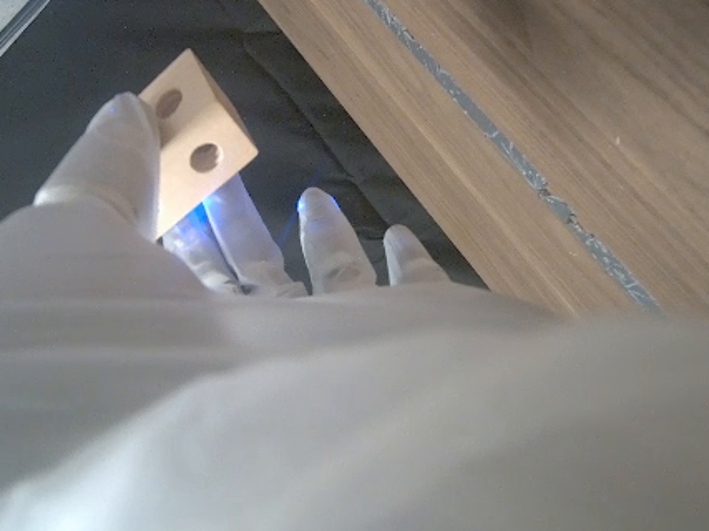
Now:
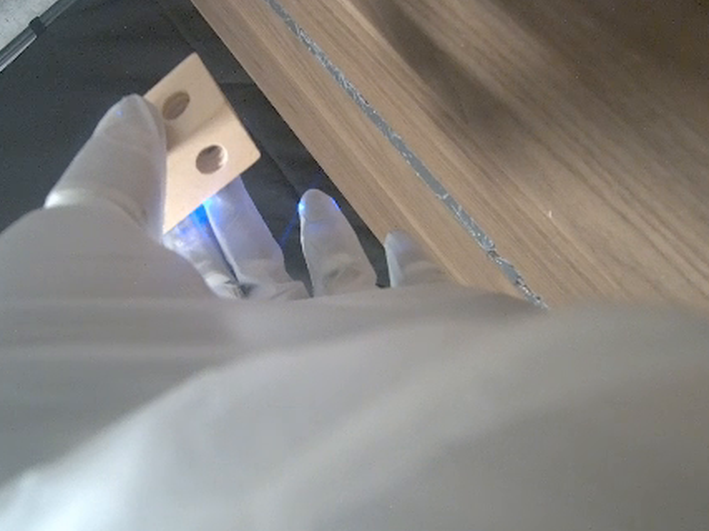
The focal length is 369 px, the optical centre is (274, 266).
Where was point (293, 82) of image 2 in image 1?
[326, 24]
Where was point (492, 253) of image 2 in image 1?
[543, 191]
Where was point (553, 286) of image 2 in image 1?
[611, 220]
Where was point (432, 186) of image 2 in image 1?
[481, 125]
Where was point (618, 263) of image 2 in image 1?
[693, 186]
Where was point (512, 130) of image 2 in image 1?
[584, 49]
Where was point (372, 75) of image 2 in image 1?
[422, 5]
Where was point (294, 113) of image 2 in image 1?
[325, 60]
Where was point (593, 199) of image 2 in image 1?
[673, 118]
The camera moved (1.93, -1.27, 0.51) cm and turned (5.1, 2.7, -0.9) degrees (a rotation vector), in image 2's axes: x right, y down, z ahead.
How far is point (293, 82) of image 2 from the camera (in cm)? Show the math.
In image 1: (326, 24)
Lens distortion: small, but non-square pixels can throw off triangulation
Depth: about 41.6 cm
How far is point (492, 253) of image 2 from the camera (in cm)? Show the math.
In image 1: (543, 191)
Lens distortion: small
Without the rotation = (543, 191) rotated by (-5.1, -2.7, 0.9) degrees = (515, 230)
Disparity in x = 515 - 492 = 23 px
Pixels from centre = 515 - 274 = 241 px
Depth = (focal length * move right - pixels from centre * move ahead) / disparity = (369 * 1.93 - 241 * 0.51) / 23 = (712.17 - 122.91) / 23 = 589.26 / 23 = 25.6 cm
